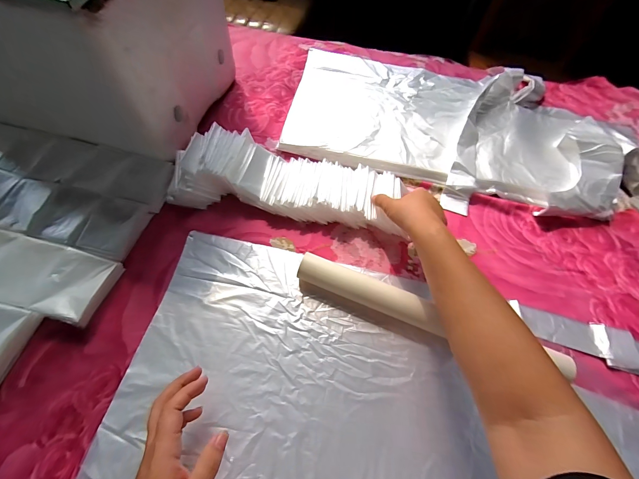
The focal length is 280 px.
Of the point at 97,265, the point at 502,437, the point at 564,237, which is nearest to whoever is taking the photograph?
the point at 502,437

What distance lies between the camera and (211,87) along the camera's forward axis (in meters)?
0.518

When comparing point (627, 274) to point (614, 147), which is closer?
point (627, 274)

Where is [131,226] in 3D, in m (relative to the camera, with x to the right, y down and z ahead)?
(-0.276, -0.019, 0.409)

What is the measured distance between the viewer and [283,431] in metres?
0.324

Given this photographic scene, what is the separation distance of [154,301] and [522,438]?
0.420 metres

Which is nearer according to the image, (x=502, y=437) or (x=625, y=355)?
(x=502, y=437)

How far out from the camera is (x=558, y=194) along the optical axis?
453 millimetres

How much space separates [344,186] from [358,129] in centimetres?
16.5

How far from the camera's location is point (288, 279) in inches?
15.99

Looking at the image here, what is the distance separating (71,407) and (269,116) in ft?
1.725

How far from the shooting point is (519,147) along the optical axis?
1.770ft

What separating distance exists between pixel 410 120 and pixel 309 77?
0.762ft

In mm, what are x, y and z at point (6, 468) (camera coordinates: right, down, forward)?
(-333, 243, 294)

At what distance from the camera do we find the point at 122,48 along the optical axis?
1.080 feet

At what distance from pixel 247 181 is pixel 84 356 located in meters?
0.311

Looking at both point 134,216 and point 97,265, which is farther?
point 134,216

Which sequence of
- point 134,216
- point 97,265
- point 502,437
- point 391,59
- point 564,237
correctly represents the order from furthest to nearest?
point 391,59, point 564,237, point 134,216, point 97,265, point 502,437

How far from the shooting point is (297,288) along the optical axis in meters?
0.403

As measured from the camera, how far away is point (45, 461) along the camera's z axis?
29.8 centimetres

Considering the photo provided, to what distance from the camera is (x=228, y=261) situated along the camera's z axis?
1.364ft

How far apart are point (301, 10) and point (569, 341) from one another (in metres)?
1.338

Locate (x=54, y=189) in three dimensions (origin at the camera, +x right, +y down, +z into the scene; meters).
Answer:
(-0.401, -0.075, 0.420)
